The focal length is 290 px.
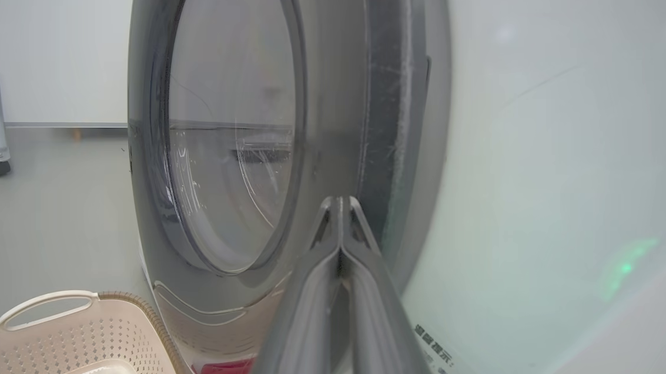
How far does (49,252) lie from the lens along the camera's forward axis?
22.36 inches

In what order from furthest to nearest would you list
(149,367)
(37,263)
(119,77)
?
(119,77) → (37,263) → (149,367)

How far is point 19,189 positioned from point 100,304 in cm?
63.6

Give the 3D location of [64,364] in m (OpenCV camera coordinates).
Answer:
(-0.358, 0.236, 0.347)

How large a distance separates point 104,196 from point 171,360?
667 millimetres

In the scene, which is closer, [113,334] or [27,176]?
[113,334]

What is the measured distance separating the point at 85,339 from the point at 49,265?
0.310 metres

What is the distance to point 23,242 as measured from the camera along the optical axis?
564 millimetres

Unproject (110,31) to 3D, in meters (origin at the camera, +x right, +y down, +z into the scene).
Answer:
(-0.640, -0.448, 0.814)

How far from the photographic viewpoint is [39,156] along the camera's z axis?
79.6cm

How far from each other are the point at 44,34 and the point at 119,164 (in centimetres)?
40.2

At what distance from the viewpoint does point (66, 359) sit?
34.8 cm

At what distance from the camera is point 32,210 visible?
0.653 meters

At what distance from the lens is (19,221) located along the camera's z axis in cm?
61.1

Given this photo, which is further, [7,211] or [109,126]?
[109,126]

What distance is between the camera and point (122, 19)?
0.832 m

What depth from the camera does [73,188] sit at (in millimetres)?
780

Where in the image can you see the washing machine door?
[218, 144]
